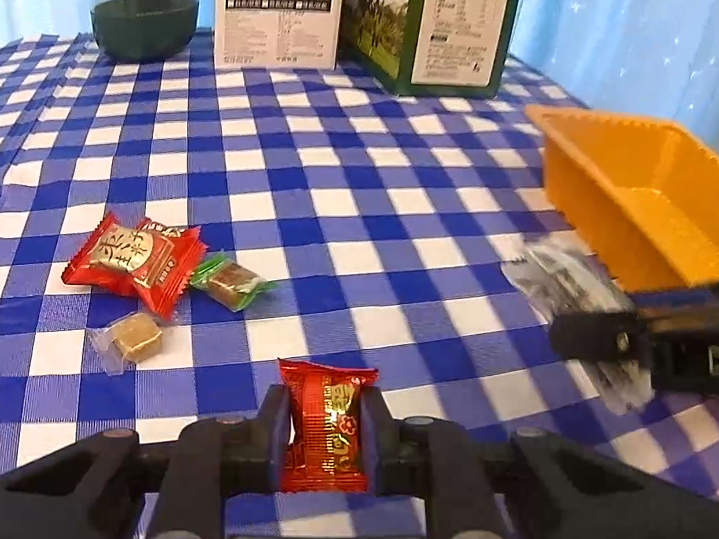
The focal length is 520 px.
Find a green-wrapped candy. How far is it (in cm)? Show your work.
Pixel: (231, 283)
Edge pixels: (218, 302), (241, 265)
Span in the image = sqrt((241 - 218)^2 + (302 - 265)^2) = 44 px
Actual span ≈ 2.3 cm
Depth = focal length * actual span / span in the image = 520 * 2.3 / 44 = 27.2 cm
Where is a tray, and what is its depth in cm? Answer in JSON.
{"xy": [679, 223], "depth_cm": 38.9}
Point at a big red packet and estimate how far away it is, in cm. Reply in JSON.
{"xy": [131, 261], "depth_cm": 24.8}
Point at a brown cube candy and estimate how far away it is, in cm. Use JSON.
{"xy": [135, 338], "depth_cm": 23.2}
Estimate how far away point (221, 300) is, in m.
0.263
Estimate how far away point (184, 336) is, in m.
0.250
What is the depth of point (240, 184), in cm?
34.8
